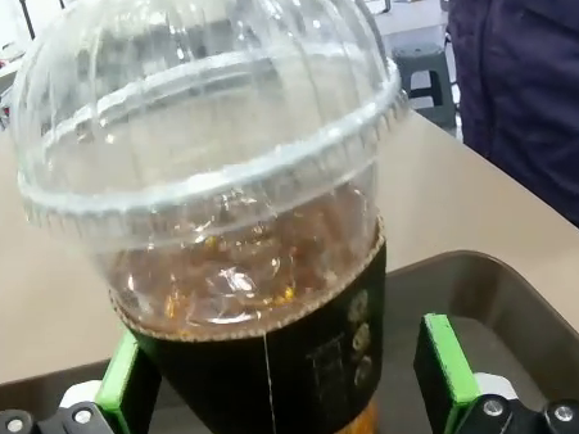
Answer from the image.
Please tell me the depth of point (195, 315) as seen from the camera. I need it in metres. The camera is 0.09m from point (195, 315).
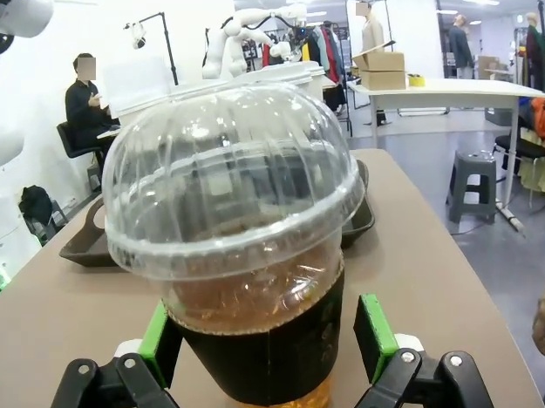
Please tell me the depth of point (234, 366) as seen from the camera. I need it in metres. The camera is 0.11m from point (234, 366).
